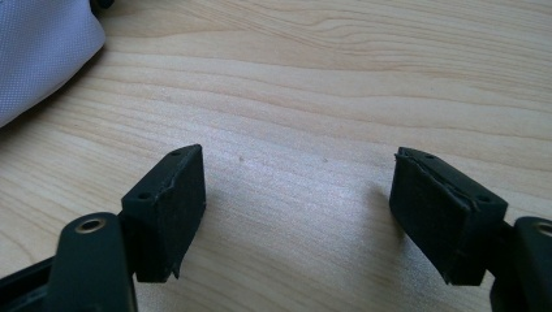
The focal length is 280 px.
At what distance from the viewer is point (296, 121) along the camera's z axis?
122 millimetres

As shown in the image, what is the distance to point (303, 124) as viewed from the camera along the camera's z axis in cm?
12.1

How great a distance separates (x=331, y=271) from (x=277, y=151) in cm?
4.9

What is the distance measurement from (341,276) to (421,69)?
105 mm

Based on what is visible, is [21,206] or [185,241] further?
[21,206]

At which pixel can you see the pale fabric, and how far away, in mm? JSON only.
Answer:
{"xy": [41, 44], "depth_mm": 110}

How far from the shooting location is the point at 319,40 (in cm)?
14.6

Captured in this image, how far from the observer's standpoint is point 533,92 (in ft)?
0.429

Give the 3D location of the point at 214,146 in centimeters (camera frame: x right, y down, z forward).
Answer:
(-2.5, -0.4, 11.5)

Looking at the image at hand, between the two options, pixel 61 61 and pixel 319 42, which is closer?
pixel 61 61

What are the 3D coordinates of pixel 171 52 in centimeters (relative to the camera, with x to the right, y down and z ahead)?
(-5.2, -5.2, 14.1)

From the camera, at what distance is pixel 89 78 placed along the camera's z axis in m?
0.132

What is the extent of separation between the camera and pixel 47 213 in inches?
4.00

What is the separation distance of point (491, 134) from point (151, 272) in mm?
137

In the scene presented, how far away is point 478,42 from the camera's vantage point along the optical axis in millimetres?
147

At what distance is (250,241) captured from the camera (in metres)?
0.098

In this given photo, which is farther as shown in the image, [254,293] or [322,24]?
[322,24]
